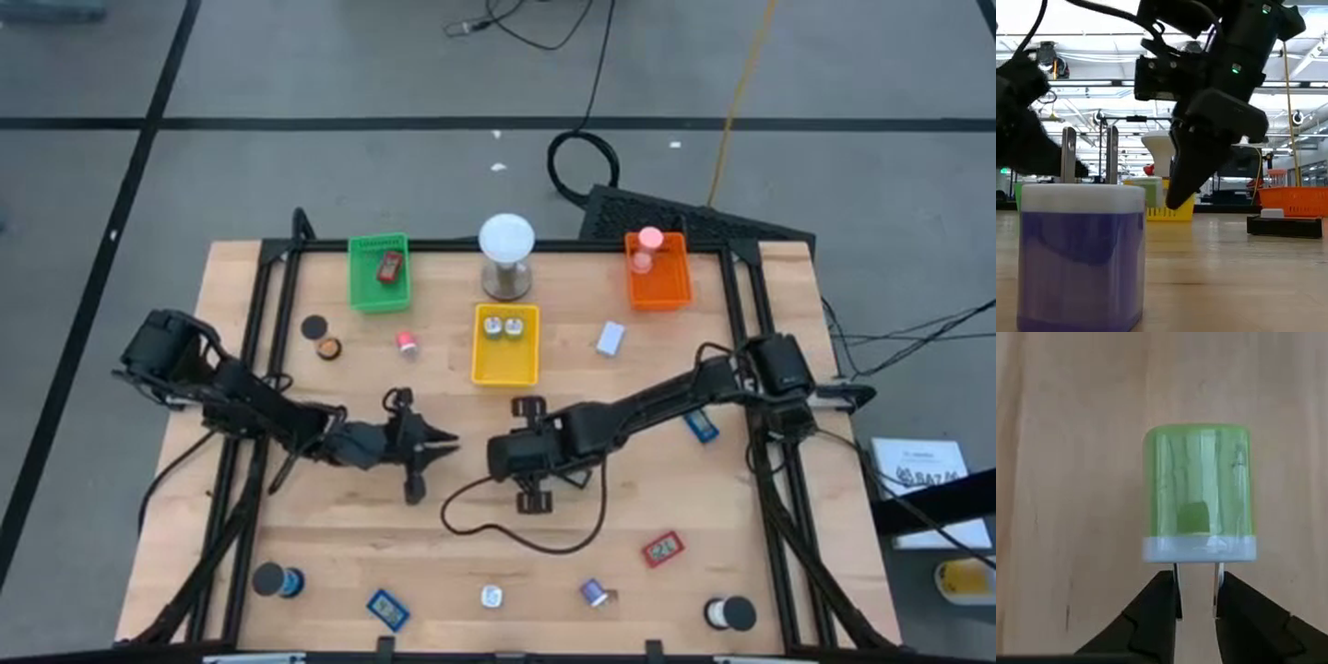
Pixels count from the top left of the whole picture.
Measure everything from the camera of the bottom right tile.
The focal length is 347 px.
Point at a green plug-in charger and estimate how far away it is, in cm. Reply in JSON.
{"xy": [1198, 481], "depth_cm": 7.3}
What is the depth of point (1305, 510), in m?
0.135
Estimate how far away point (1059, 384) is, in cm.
12.4
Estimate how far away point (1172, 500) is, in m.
0.073
